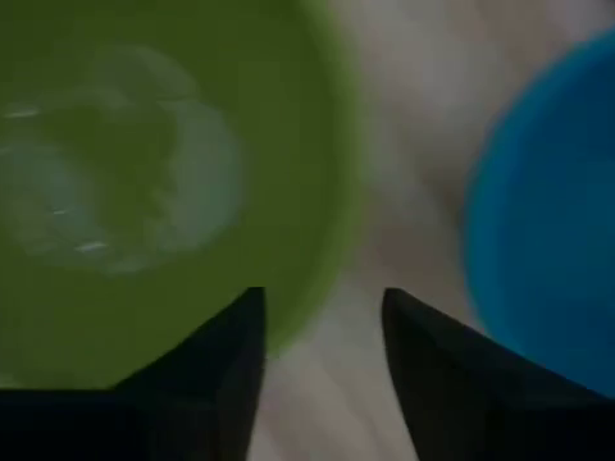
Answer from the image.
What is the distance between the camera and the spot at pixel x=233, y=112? About 21.2 cm
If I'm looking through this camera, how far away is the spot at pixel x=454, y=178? About 20.8 cm
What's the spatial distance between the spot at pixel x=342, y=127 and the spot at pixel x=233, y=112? About 5.6 cm
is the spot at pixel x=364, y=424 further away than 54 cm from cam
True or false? False
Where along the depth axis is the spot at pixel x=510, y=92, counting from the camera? About 20.5 cm
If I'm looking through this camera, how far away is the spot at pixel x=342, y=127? About 20.9 cm
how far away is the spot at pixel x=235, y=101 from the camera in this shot About 21.1 cm
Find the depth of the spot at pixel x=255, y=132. About 21.2 cm
